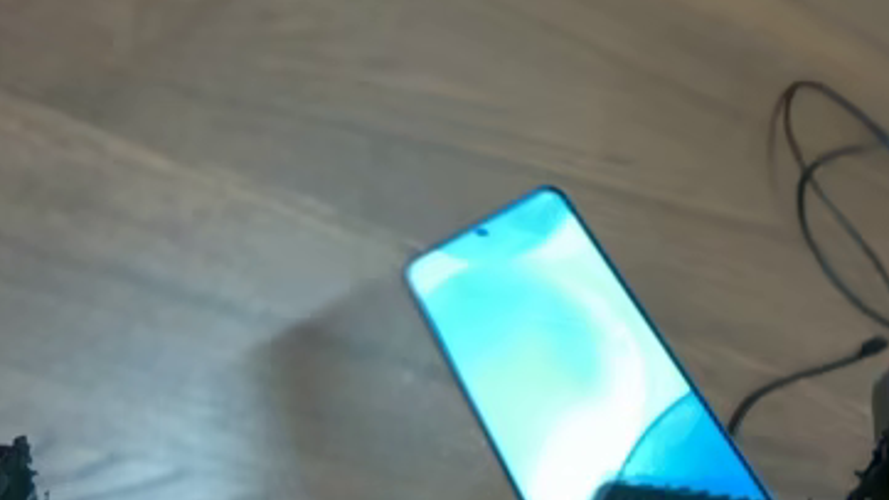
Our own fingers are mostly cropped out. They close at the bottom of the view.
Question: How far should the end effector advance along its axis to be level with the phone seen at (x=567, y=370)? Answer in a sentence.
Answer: The gripper's remaining advance to be level with the phone seen at (x=567, y=370) is 17.1 cm.

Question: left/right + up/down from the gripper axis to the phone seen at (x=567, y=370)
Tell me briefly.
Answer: Shift 5.1 cm to the right and 11.3 cm down.

